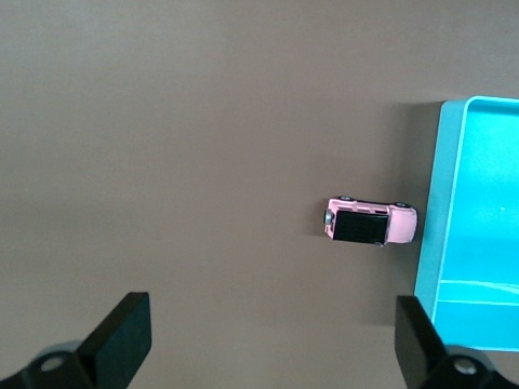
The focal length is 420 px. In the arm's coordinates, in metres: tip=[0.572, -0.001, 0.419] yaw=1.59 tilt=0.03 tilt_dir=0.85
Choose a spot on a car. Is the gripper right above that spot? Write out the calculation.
Car: at (353, 219)
Going straight down, the gripper lands at: (285, 152)
Offset right in the image ≈ 0.087 m
Offset up in the image ≈ -0.086 m
Image right, in the arm's axes = (cos(yaw), sin(yaw)) = (cos(1.59), sin(1.59)) = (-0.019, 1.000)
Image up, in the arm's axes = (-sin(yaw), cos(yaw)) = (-1.000, -0.019)
Move = offset right × image right + offset up × image up = 0.087 × (-0.019, 1.000) + (-0.086) × (-1.000, -0.019) = (0.084, 0.089) m
Goal = tip + move = (0.572, -0.001) + (0.084, 0.089) = (0.656, 0.088) m
Length of the move = √(0.084² + 0.089²) = 0.122 m
Lined up (within 0.02 m)? 0.122 ≥ 0.02, so no
